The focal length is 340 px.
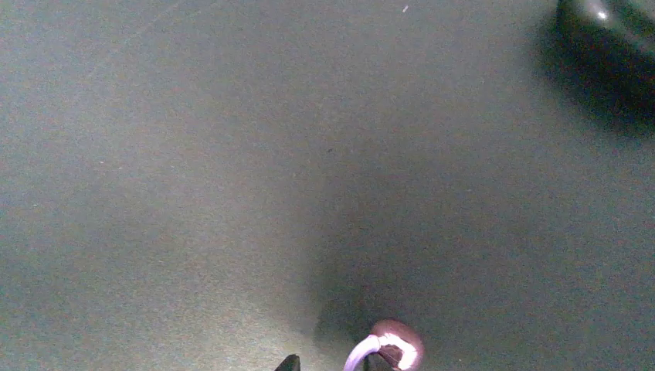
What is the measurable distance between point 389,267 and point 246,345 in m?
0.062

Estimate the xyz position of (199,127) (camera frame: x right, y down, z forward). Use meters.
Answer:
(-0.052, -0.025, 0.141)

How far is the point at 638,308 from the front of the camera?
110 millimetres

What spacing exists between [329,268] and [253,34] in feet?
0.336

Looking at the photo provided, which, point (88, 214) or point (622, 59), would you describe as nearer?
point (622, 59)

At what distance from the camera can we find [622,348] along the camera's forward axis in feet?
0.359

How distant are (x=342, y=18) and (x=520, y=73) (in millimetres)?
72

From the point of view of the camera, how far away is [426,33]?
0.132 metres

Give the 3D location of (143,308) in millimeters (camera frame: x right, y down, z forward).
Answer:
(-73, 49, 134)

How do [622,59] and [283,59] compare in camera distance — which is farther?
[283,59]

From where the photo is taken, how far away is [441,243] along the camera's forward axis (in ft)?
0.398

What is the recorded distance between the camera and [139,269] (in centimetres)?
13.7

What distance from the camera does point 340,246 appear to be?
0.126 m

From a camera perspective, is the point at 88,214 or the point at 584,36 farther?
the point at 88,214

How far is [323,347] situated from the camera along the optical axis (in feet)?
0.402

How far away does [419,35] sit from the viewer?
0.433 ft

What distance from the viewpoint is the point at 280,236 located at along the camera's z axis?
130 mm

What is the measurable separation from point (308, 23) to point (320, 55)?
0.015 metres

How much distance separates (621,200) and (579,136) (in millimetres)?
26

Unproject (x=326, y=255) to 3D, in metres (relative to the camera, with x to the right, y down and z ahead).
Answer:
(0.001, 0.026, 0.127)

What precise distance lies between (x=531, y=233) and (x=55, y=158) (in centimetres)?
19.8
